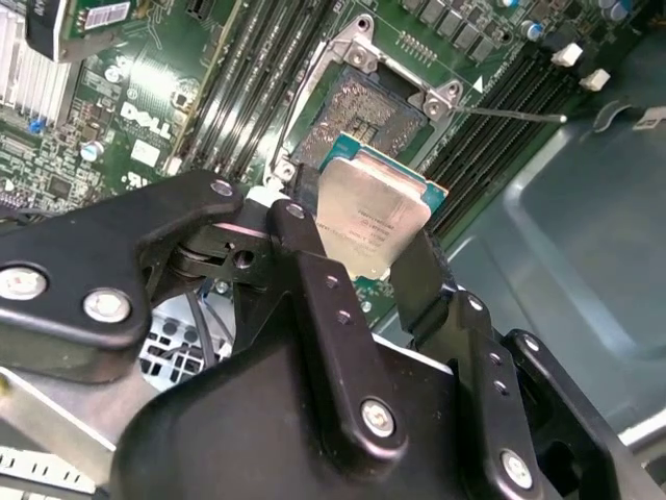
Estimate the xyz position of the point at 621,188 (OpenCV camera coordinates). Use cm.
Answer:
(12.7, -2.6, 17.9)

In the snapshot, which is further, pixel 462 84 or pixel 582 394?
pixel 462 84

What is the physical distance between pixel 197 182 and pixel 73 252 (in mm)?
40

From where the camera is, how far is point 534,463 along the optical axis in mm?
70

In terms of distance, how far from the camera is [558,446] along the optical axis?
0.093 metres

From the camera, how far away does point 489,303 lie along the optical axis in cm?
21.5

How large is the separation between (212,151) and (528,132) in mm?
171

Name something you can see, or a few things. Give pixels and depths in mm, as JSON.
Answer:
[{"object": "open socket", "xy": [354, 104], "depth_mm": 212}, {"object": "cpu", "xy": [374, 208], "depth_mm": 146}]

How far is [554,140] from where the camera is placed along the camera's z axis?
0.741 ft

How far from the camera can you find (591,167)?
0.199 metres

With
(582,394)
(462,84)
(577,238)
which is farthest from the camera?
(462,84)

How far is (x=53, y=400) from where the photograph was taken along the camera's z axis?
0.184 feet

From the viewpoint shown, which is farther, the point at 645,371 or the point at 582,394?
the point at 645,371

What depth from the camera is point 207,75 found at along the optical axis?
7.88 inches

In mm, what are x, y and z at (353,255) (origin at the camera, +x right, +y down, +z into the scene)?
(8, 3, 157)

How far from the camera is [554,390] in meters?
0.099

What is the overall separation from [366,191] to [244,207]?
1.89 inches

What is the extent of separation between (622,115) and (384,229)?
13.9 cm
